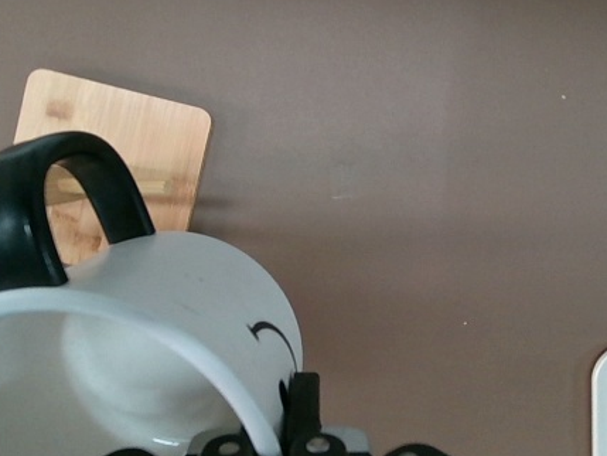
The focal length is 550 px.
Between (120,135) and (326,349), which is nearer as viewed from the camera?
(120,135)

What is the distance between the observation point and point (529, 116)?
0.491 m

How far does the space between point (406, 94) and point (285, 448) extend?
40.7cm

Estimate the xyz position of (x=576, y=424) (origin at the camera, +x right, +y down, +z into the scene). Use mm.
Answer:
(263, 188, 526)

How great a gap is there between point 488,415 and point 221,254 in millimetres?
430

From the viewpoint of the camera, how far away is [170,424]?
0.210m

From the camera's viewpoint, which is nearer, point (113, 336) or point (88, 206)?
point (113, 336)

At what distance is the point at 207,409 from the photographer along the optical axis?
21.1 cm

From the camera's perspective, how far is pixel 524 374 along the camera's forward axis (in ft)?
1.703

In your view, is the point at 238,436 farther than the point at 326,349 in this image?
No

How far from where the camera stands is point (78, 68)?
47.8 cm

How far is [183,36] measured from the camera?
47.6 cm

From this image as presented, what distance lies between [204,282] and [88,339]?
7.2cm

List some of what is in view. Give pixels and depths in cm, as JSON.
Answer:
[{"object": "cup", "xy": [149, 333], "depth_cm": 12.3}, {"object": "wooden rack", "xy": [135, 135], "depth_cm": 47.8}]

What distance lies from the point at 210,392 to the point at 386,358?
1.081ft

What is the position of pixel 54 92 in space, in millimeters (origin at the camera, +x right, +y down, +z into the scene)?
(-214, -117, 472)

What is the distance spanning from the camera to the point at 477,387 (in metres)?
0.519

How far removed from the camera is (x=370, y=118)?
1.602 ft
